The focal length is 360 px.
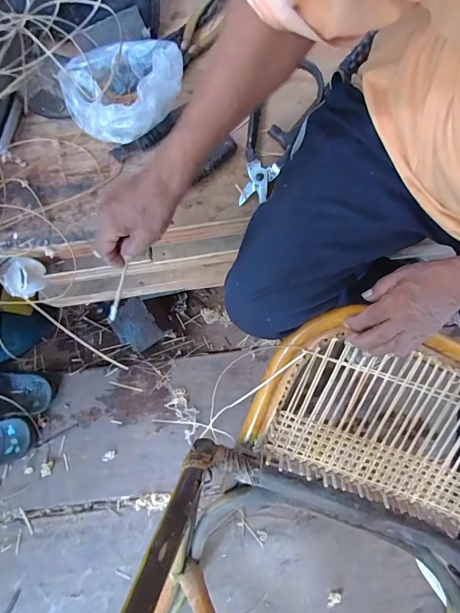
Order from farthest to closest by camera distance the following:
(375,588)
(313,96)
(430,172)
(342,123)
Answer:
1. (375,588)
2. (313,96)
3. (342,123)
4. (430,172)

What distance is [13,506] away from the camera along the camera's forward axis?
2.396ft

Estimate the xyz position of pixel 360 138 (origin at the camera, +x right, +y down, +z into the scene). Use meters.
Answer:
(0.145, -0.188, 0.379)

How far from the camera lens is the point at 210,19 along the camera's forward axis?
1.720ft

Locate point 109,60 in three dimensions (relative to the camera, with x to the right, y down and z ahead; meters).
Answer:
(-0.161, -0.335, 0.488)

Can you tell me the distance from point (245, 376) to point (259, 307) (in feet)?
1.160

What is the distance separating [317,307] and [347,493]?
0.924 ft

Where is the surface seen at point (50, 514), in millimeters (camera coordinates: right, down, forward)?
(-336, 393, 728)

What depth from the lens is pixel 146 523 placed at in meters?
0.706

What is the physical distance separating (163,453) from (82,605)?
286 millimetres

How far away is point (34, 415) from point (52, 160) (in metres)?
0.494

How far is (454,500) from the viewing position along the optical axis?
488mm

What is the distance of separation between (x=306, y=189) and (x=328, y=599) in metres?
0.727

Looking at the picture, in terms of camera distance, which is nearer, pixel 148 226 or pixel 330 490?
pixel 148 226

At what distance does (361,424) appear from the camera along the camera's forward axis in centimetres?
49.6

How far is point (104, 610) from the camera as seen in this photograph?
2.248 ft

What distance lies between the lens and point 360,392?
0.477 metres

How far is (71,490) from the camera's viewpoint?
0.733 m

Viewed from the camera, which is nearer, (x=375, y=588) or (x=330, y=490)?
(x=330, y=490)

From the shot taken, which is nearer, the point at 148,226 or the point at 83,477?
the point at 148,226

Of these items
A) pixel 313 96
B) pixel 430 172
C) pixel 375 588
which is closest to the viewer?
pixel 430 172

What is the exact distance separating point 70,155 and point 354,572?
2.809 ft

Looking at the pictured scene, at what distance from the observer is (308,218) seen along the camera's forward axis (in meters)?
0.397
